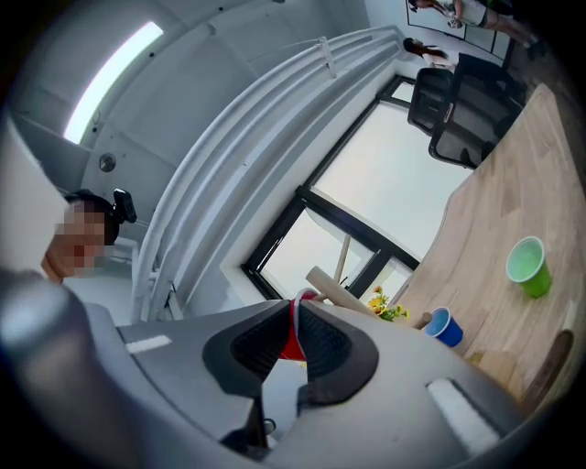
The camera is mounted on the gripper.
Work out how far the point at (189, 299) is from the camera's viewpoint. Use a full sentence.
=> The camera is separated from the point at (189, 299) by 117.2 cm.
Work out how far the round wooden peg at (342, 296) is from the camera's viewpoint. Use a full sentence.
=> The camera is separated from the round wooden peg at (342, 296) by 13.3 cm.
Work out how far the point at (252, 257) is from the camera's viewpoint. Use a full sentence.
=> The camera is separated from the point at (252, 257) by 129.6 cm.
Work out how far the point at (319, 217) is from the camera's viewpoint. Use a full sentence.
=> The camera is separated from the point at (319, 217) by 119.3 cm.
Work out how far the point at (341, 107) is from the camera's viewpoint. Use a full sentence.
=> The camera is separated from the point at (341, 107) by 96.1 cm.
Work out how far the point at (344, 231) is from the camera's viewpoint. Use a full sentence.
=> The camera is separated from the point at (344, 231) by 105.5 cm.
